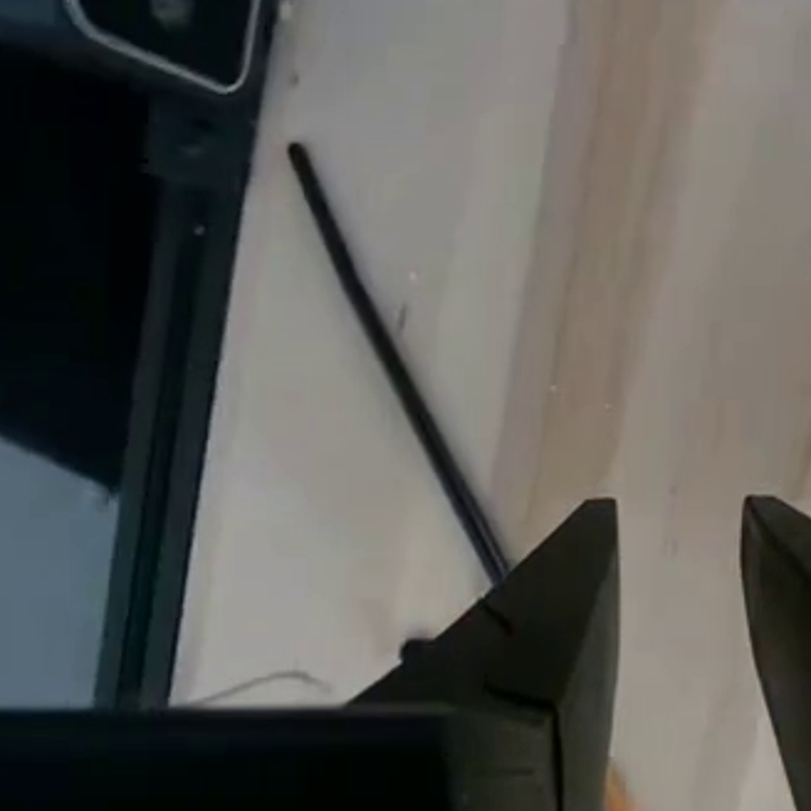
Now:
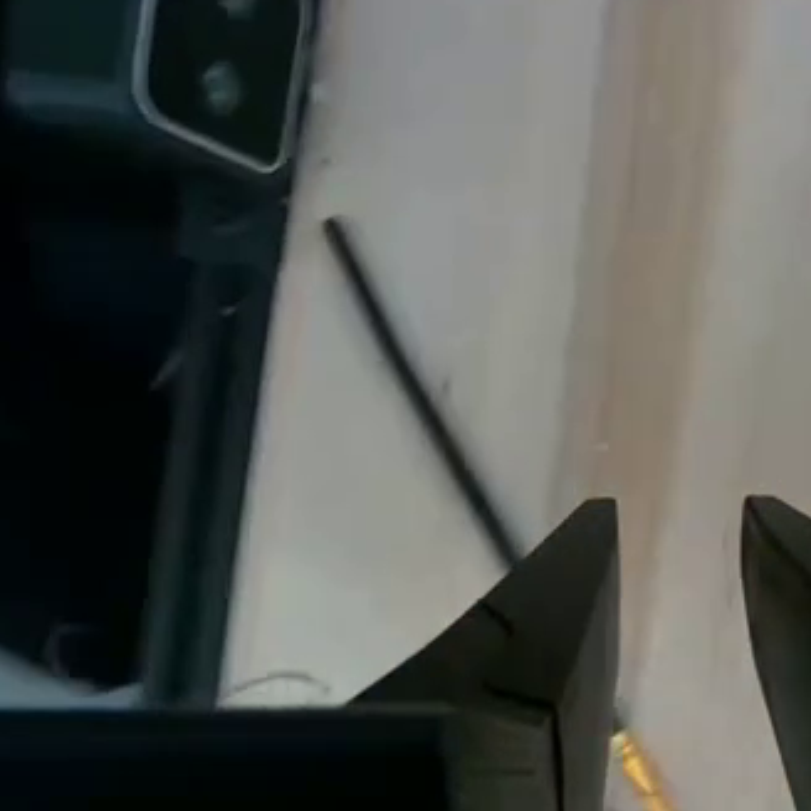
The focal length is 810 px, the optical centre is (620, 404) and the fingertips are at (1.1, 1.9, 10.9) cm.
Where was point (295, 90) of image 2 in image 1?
[258, 7]
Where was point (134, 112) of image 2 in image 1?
[69, 26]
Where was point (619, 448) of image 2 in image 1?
[570, 391]
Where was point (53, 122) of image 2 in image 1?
out of view
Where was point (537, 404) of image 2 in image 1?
[492, 343]
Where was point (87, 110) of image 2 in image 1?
[22, 20]
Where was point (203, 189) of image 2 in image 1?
[172, 106]
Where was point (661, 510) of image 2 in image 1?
[609, 455]
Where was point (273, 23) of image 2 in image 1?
out of view
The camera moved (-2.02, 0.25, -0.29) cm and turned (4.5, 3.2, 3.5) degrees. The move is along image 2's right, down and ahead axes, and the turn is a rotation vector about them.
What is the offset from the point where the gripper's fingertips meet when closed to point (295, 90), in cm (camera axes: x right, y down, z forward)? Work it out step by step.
Same point in image 1: (258, 7)
Lens distortion: small
Without the rotation = (258, 7) rotated by (-4.5, -3.2, -3.5) degrees = (194, 97)
Parallax in x = 194 - 295 = -101 px
Pixels from centre = 194 - 620 = -426 px
Depth = (focal length * move right - pixels from centre * move ahead) / parallax = (810 * (-2.02) - (-426) * (-0.29)) / (-101) = (-1636.2 - 123.54) / (-101) = -1759.74 / (-101) = 17.4 cm
Right of the camera = (x - centre x) * depth / focal length = (295 - 620) * 17.4 / 810 = -7.0 cm
Down from the camera = (y - centre y) * depth / focal length = (90 - 404) * 17.4 / 810 = -6.7 cm
Offset = (right, down, depth) - fingertips = (-7.0, -6.7, 17.4) - (1.1, 1.9, 10.9) = (-8.1, -8.6, 6.5) cm
Between the fingers? no
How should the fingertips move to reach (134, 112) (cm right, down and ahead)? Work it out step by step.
Same point in image 1: (69, 26)
Lens distortion: small
Without the rotation = (69, 26) rotated by (-4.5, -3.2, -3.5) degrees = (-1, 123)
Parallax in x = -1 - 134 = -135 px
Pixels from centre = -1 - 620 = -621 px
Depth = (focal length * move right - pixels from centre * move ahead) / parallax = (810 * (-2.02) - (-621) * (-0.29)) / (-135) = (-1636.2 - 180.09) / (-135) = -1816.29 / (-135) = 13.5 cm
Right of the camera = (x - centre x) * depth / focal length = (134 - 620) * 13.5 / 810 = -8.1 cm
Down from the camera = (y - centre y) * depth / focal length = (112 - 404) * 13.5 / 810 = -4.9 cm
Offset = (right, down, depth) - fingertips = (-8.1, -4.9, 13.5) - (1.1, 1.9, 10.9) = (-9.2, -6.8, 2.6) cm
Between the fingers? no
